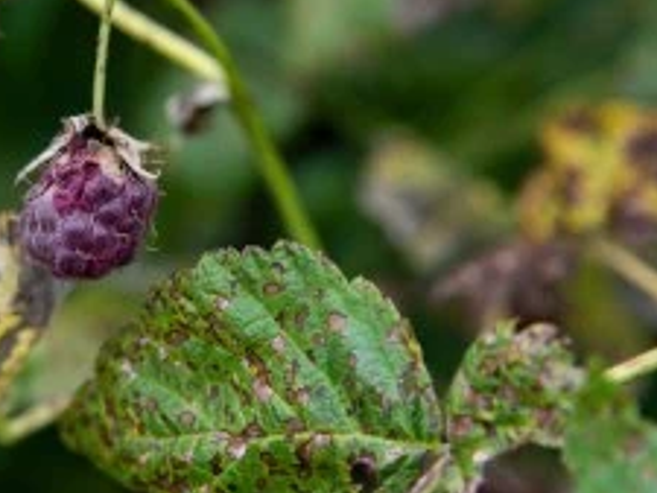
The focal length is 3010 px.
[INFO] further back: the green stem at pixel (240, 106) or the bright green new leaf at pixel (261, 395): the green stem
